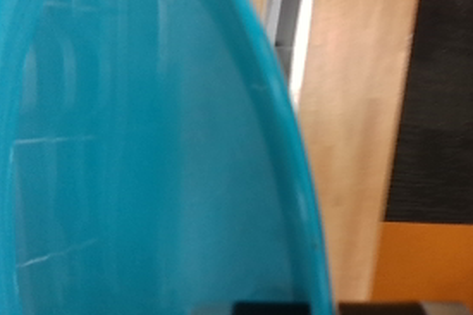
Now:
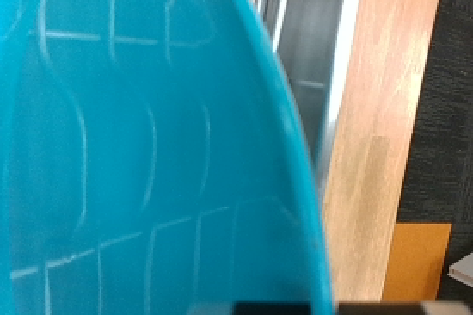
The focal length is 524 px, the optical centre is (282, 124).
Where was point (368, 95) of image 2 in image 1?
[363, 67]
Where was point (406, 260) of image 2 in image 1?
[460, 261]
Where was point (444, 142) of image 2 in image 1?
out of view
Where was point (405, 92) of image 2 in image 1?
[393, 65]
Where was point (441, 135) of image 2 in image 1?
out of view
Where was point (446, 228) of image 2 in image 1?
out of view
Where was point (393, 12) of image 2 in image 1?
[379, 6]
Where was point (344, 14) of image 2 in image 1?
out of view
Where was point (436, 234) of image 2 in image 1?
out of view
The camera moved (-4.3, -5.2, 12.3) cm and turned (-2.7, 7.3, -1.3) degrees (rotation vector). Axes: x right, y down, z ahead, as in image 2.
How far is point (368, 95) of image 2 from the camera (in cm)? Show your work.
Match in image 1: (363, 67)
Lens distortion: small
Without the rotation = (363, 67) rotated by (2.7, -7.3, 1.3) degrees = (297, 44)
Disparity in x = 297 - 368 = -71 px
Pixels from centre = 297 - 282 = 15 px
Depth = (focal length * move right - pixels from centre * move ahead) / disparity = (524 * (-4.3) - 15 * 12.3) / (-71) = (-2253.2 - 184.5) / (-71) = -2437.7 / (-71) = 34.3 cm
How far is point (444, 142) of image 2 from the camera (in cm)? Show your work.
Match in image 1: out of view, so can't triangulate
Depth by eye ≈ 152.2 cm
